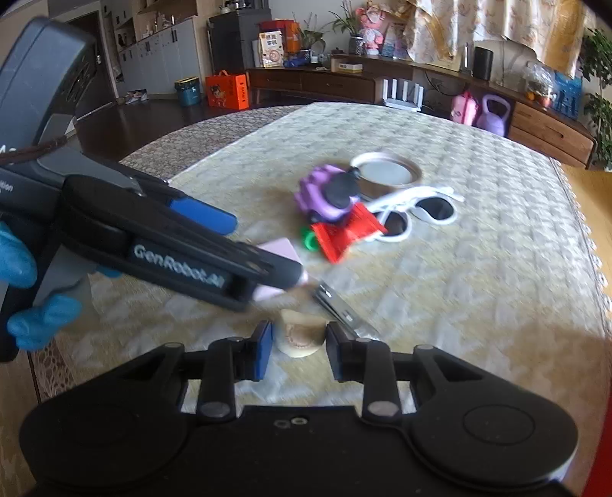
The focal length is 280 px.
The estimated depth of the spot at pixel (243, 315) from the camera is 19.0 cm.
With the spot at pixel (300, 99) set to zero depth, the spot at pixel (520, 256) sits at -176.4 cm.
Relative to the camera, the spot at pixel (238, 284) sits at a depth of 11.2 cm.
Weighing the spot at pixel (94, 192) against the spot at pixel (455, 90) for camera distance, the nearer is the spot at pixel (94, 192).
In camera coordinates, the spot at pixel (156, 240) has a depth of 8.8 cm.
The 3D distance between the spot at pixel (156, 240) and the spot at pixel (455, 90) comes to 200.7 cm.
